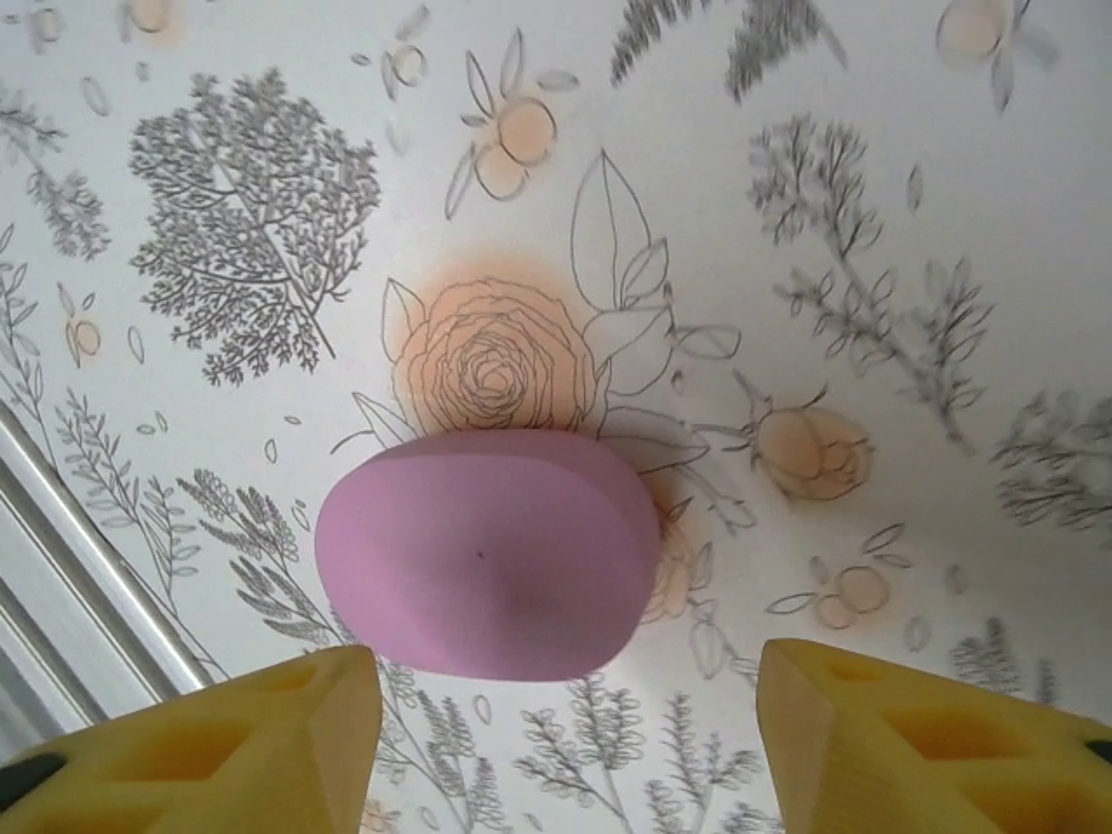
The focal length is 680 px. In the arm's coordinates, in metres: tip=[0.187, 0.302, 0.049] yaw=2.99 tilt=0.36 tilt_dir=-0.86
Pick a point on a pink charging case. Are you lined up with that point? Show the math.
Pink charging case: at (483, 555)
Going straight down, the gripper lands at: (592, 627)
Offset right in the image ≈ -0.017 m
Offset up in the image ≈ 0.011 m
Image right, in the arm's axes = (cos(yaw), sin(yaw)) = (cos(2.99), sin(2.99)) = (-0.989, 0.151)
Image up, in the arm's axes = (-sin(yaw), cos(yaw)) = (-0.151, -0.989)
Move = offset right × image right + offset up × image up = -0.017 × (-0.989, 0.151) + 0.011 × (-0.151, -0.989) = (0.015, -0.013) m
New position = tip + move = (0.187, 0.302) + (0.015, -0.013) = (0.202, 0.289) m
Length of the move = √(0.015² + (-0.013)²) = 0.01985 m
Lined up (within 0.02 m)? 0.01985 < 0.02, so yes
